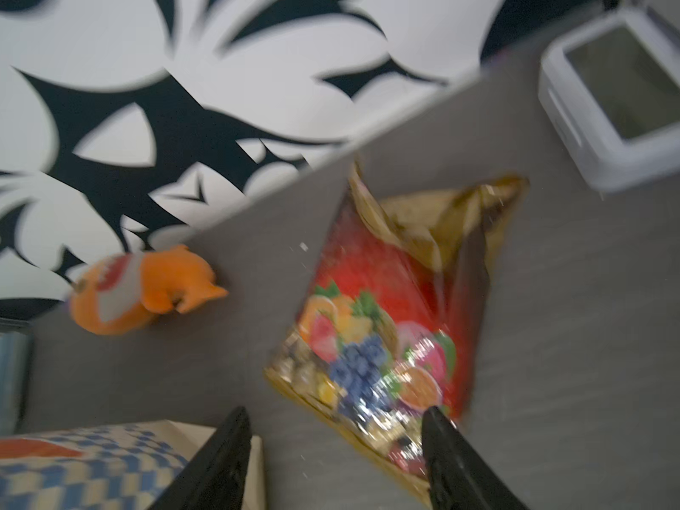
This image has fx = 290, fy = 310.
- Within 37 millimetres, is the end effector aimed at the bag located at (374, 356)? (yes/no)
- No.
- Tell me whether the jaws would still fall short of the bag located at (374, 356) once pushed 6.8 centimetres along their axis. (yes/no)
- Yes.
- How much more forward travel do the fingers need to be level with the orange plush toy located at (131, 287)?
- Still 9.7 inches.
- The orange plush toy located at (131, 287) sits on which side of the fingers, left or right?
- Left, no doubt.
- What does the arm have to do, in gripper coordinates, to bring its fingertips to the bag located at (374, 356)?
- The TCP reaches the bag located at (374, 356) after a tool-frame translation of 1.0 inches to the right, 2.9 inches down and 4.0 inches forward.
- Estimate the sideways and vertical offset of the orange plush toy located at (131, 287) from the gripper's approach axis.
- You'd move 10.6 inches to the left and 4.3 inches down.
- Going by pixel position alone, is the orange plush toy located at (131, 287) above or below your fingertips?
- The orange plush toy located at (131, 287) appears above the fingertips in the image.
